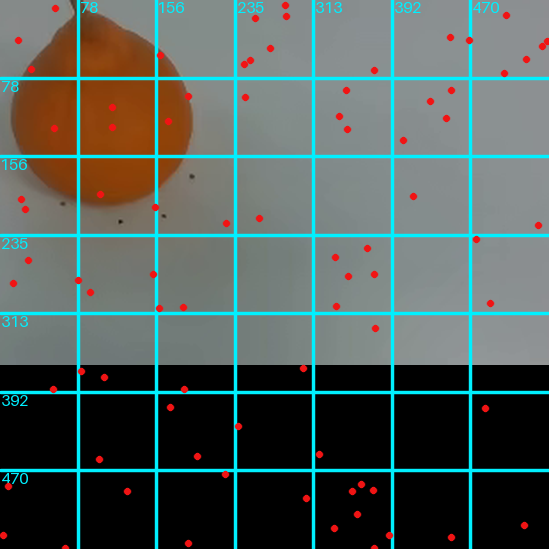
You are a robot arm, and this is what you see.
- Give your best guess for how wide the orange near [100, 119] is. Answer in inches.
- 3.2 in.
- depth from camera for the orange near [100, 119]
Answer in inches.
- 17.9 in.
